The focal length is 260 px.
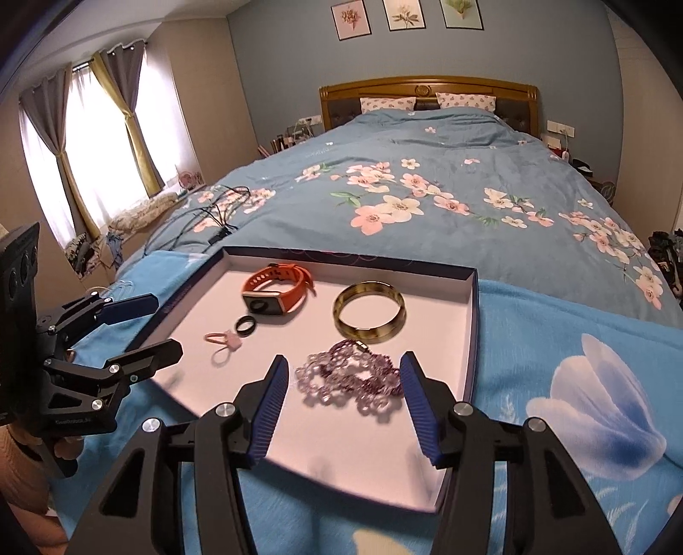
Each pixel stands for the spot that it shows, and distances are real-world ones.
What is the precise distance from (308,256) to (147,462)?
238 millimetres

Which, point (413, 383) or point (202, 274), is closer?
point (413, 383)

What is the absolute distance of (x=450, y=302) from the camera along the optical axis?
0.219 metres

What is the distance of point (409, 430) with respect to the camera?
0.147m

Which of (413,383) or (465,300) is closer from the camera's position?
(413,383)

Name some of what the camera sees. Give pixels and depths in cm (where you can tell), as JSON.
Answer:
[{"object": "wooden headboard", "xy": [427, 86], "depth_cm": 141.9}, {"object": "bright blue blanket", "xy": [576, 341]}, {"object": "wide bed", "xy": [448, 183], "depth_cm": 65.2}]

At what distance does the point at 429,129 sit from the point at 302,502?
5.641 ft

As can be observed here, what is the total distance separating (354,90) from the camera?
1669mm

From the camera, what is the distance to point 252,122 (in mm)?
2302

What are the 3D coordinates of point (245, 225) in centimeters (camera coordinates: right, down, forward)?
(-23.2, -16.8, 58.1)

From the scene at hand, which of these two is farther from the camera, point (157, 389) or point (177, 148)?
point (177, 148)

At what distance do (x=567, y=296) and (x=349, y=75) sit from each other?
2313 millimetres

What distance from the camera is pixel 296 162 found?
103.0 cm

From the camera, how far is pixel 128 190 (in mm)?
1664

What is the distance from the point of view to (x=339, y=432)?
0.504 ft

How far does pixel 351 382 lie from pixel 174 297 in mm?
222

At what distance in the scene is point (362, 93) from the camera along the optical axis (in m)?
1.651

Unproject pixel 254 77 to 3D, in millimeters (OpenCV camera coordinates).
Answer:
(-914, -2246, 1888)
